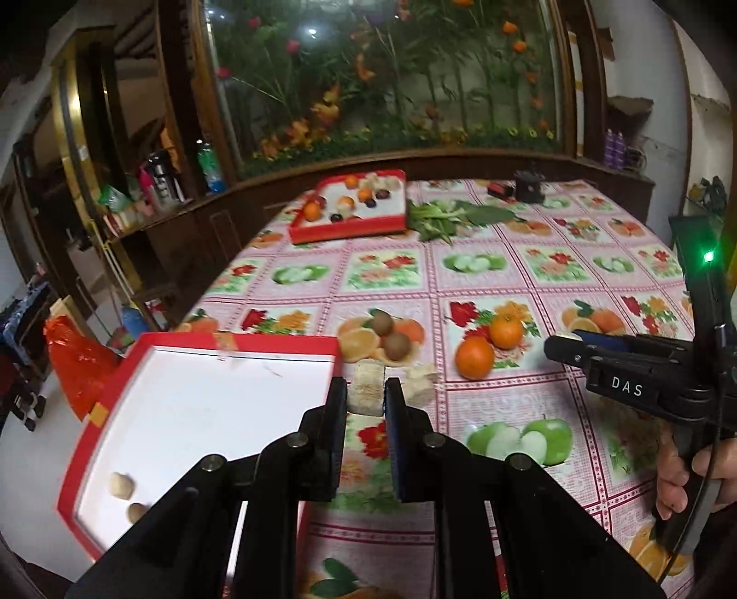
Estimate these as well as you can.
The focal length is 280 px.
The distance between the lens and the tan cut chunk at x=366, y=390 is 126 mm.
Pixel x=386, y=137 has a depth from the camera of 1173 mm.
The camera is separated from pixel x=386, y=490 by 164 mm.
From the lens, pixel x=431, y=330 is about 275 mm away.
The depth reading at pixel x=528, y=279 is 309 mm.
